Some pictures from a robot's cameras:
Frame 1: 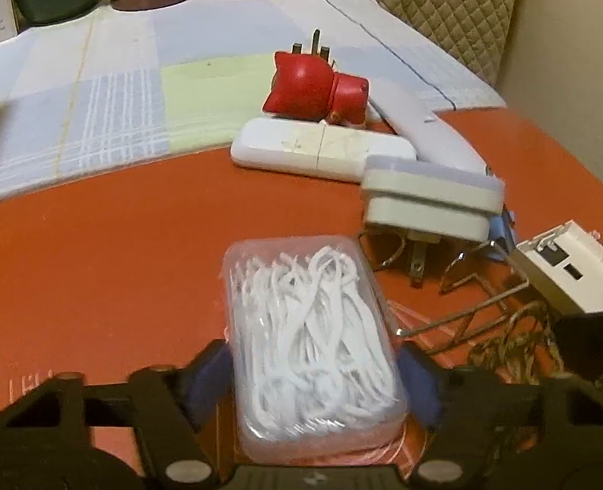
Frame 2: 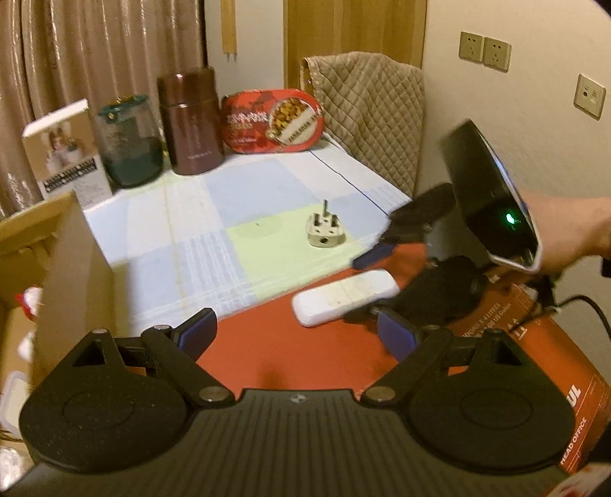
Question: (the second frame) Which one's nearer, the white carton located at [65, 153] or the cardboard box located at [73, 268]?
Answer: cardboard box

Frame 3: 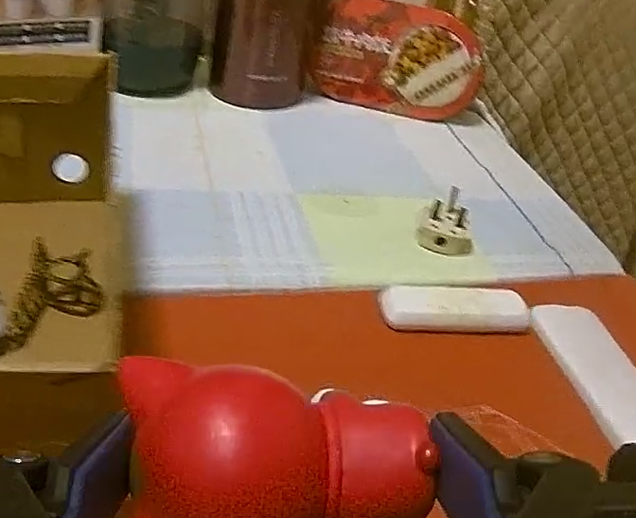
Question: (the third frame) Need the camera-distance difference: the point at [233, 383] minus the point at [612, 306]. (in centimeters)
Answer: -43.6

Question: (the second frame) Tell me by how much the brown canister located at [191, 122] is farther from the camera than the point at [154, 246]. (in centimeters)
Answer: 8.8

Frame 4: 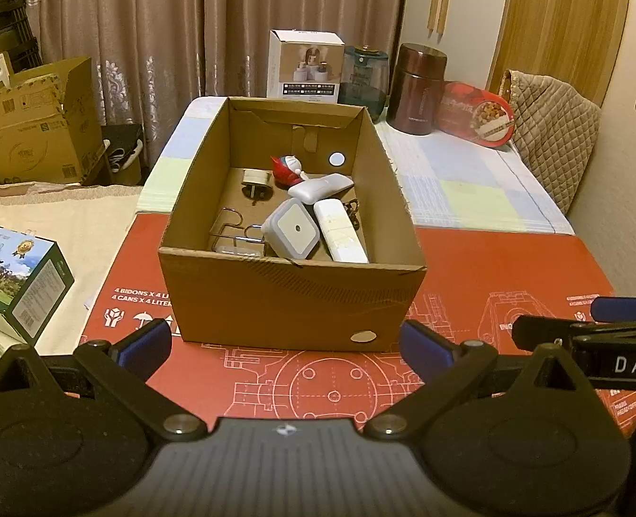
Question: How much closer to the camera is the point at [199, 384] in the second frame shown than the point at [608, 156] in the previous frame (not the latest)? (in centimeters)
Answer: 97.4

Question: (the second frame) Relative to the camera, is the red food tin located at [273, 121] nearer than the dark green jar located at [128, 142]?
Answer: No.

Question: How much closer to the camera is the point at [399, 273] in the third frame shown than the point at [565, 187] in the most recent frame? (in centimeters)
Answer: 37.9

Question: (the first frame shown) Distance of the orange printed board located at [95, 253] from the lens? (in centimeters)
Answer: 20.6

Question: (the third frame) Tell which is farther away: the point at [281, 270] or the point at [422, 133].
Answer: point at [422, 133]

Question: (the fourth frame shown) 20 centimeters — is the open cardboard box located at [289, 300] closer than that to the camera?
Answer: No.

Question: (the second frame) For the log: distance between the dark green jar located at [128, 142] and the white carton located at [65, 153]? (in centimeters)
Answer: 12.3

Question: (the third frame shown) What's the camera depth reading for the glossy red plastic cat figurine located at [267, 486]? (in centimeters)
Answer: 12.4

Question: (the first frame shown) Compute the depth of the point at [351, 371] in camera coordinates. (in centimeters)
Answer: 14.5

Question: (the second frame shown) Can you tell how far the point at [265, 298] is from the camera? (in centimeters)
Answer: 30.1

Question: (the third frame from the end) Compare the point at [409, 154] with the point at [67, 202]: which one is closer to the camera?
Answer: point at [67, 202]

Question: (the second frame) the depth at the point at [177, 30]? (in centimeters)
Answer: 98.8

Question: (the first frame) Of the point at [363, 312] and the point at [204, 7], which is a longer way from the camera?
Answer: point at [204, 7]

